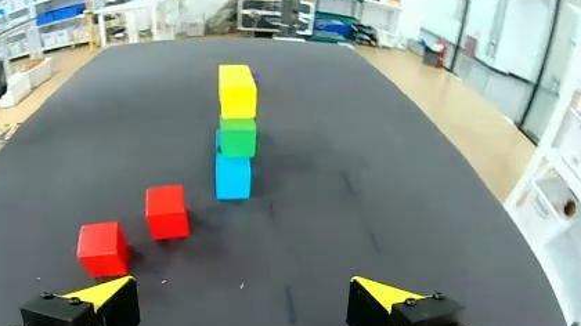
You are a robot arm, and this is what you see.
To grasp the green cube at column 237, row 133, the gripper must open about 31 mm.
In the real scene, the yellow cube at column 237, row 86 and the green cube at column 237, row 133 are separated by 41 mm, point to point.
